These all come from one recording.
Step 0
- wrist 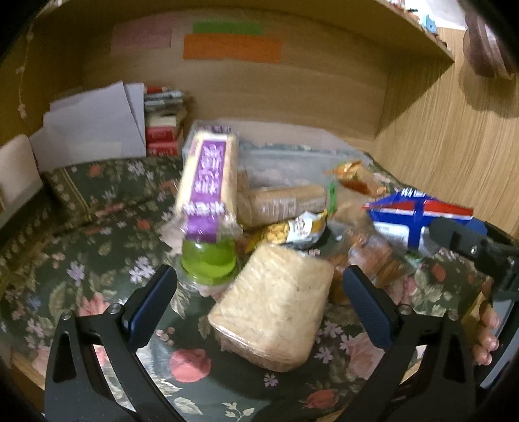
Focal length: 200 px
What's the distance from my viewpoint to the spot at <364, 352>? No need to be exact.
about 10 centimetres

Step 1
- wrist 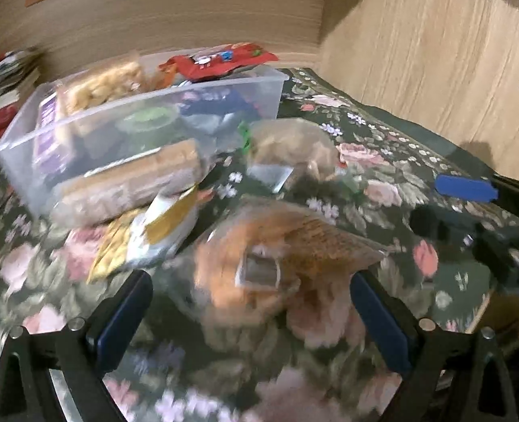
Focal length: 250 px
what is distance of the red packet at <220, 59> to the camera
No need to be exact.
about 19 centimetres

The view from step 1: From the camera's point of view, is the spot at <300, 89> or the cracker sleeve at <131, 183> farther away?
the spot at <300, 89>

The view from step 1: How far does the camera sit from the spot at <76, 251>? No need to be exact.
about 14 centimetres

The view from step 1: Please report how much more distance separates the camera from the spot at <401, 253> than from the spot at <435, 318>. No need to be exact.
about 3 centimetres

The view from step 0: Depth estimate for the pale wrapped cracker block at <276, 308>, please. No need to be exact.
about 10 centimetres

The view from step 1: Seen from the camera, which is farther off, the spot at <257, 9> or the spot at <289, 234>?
the spot at <257, 9>

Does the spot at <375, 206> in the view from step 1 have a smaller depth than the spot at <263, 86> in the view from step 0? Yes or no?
yes

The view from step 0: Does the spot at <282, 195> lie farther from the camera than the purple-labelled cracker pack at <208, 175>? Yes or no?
yes

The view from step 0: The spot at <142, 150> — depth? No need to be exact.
about 29 centimetres

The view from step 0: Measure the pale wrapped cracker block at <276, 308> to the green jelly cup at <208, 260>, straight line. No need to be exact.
about 7 centimetres

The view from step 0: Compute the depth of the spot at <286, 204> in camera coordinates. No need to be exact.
about 19 centimetres

